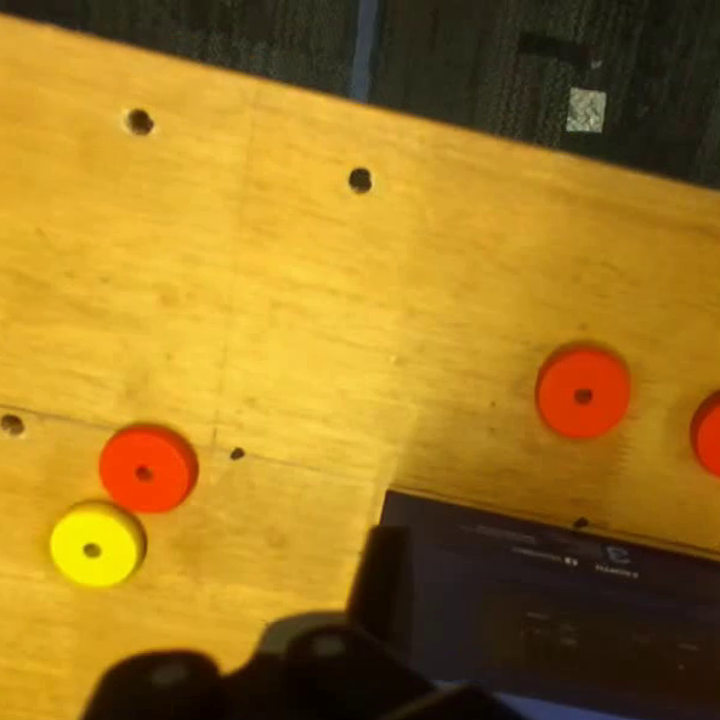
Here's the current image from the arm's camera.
Suppose someone pokes the holed round orange-red disc at [149, 457] so it slides right in the picture; does it go away from the centre or toward the centre of the frame? Answer: Toward the centre
If you counted objects on each side of the photo's vertical midline, which side's count, left or right, would include the holed round yellow disc at [96, 536]? Answer: Left
Which way should the camera pan to push the holed round yellow disc at [96, 536] further from the centre of the view, right or left? Answer: Right
